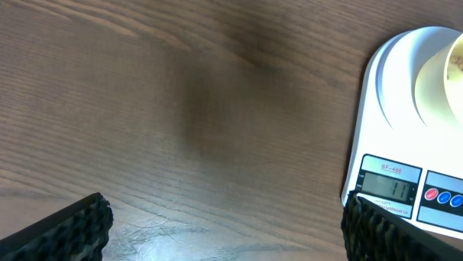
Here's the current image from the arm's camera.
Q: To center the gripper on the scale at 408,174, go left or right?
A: Pretty sure it's right.
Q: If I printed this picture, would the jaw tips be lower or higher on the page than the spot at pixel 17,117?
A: The jaw tips are lower in the picture.
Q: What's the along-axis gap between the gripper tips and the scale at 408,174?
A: 13.8cm from the fingertips.
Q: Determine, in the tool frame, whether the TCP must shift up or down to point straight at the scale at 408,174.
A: You'd move down.
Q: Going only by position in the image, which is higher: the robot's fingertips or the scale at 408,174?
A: In the image, the scale at 408,174 appears higher than the robot's fingertips.
